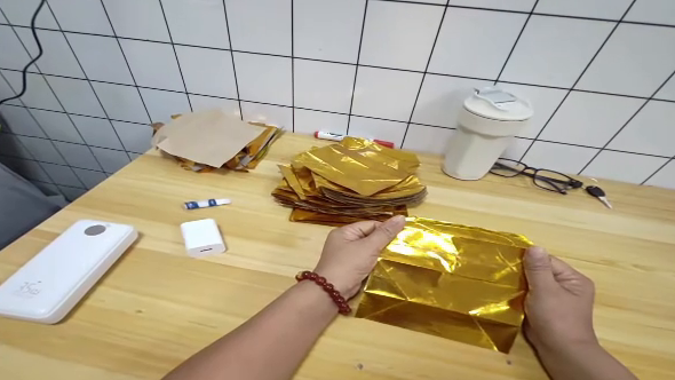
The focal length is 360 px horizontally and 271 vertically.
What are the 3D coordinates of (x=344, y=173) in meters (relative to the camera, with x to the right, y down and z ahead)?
(0.009, -0.029, 0.537)

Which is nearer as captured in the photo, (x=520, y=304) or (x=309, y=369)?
(x=309, y=369)

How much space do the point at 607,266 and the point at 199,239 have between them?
496mm

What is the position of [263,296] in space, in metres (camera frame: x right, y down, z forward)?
(-0.076, 0.145, 0.351)

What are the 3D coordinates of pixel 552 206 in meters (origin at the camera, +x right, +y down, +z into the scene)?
(0.311, 0.034, 0.535)

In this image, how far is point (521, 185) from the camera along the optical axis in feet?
1.948

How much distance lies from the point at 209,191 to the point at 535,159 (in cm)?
53.4

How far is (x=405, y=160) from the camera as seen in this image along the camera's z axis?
574mm

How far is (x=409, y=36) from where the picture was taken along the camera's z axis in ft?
1.757

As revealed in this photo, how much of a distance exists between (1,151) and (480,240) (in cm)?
120.4

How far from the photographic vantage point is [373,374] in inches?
11.37

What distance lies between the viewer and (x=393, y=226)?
1.172ft

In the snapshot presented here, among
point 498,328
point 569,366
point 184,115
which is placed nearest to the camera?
point 569,366

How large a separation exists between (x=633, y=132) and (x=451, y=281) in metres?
0.458

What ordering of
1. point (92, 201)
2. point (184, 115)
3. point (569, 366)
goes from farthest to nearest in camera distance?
point (184, 115) > point (92, 201) > point (569, 366)

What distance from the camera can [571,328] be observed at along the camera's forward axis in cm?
29.1

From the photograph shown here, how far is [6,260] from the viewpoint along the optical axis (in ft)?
1.212

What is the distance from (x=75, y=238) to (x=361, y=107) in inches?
18.64

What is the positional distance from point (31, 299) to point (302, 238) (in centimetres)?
27.7

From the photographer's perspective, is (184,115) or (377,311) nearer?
(377,311)

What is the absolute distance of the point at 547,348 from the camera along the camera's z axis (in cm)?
29.8

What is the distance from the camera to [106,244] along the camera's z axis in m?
0.363
